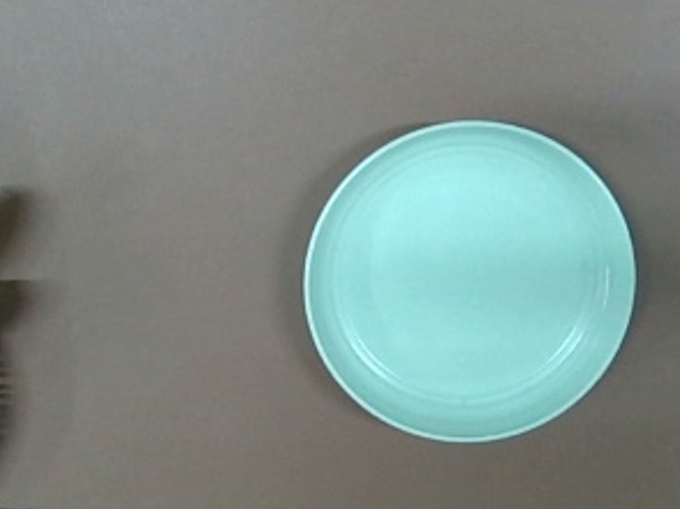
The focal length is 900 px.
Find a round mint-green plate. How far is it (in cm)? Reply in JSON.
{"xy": [472, 251], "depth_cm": 55.3}
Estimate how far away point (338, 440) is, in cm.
58.3
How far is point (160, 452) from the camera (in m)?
0.583
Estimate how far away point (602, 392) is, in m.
0.578
